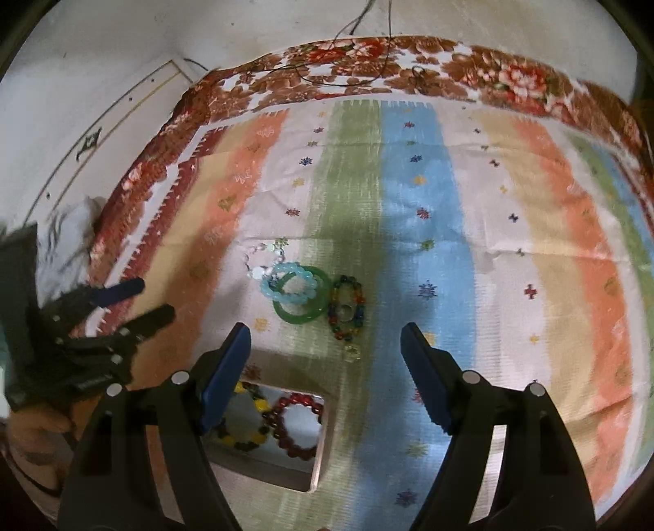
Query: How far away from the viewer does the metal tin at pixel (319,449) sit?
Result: ~16.2cm
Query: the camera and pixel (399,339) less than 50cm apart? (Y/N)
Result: Y
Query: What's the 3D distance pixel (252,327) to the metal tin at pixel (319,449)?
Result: ~17.1cm
